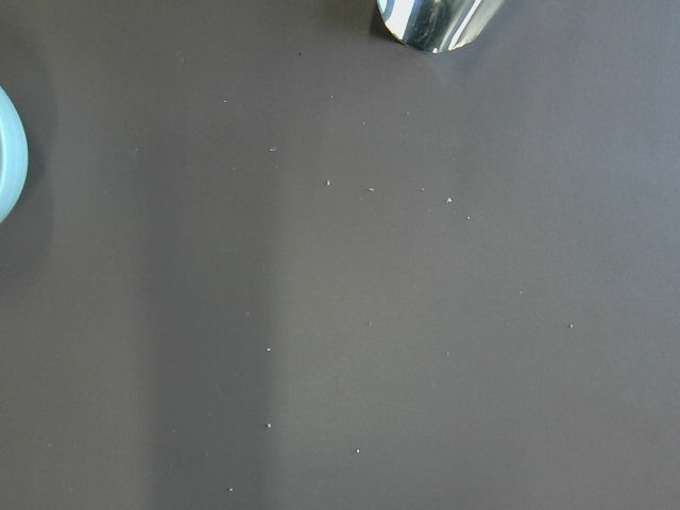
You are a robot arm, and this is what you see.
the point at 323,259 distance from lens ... 0.333 meters
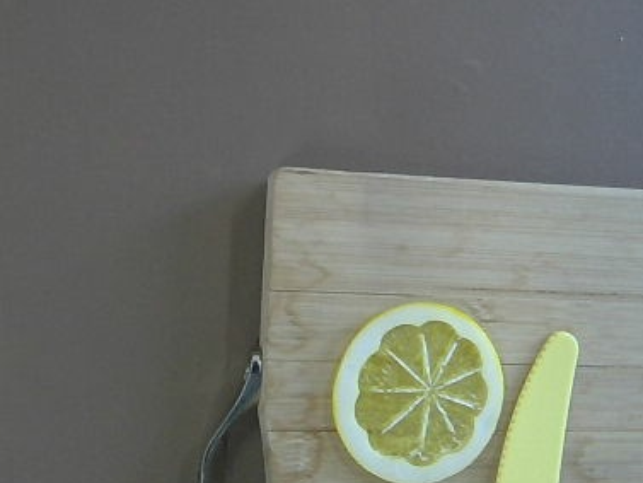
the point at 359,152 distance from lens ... 0.282 meters
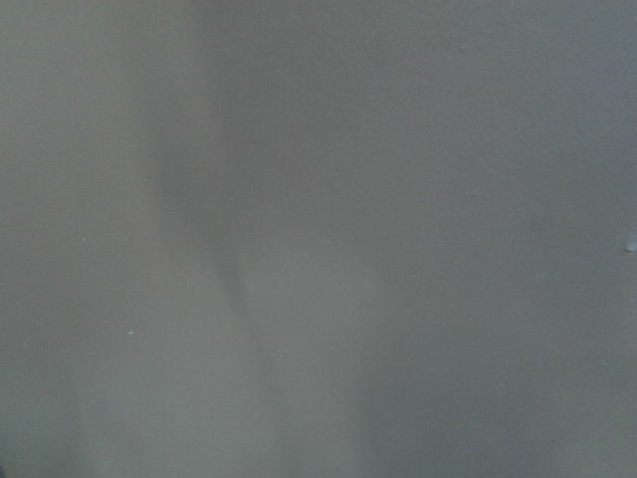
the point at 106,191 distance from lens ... 0.238 meters
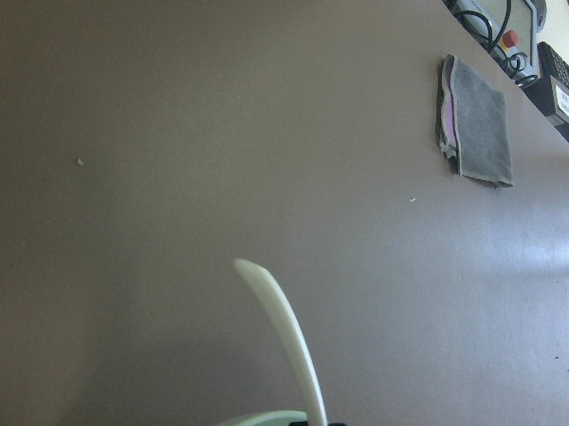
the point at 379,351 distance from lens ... 0.335 meters
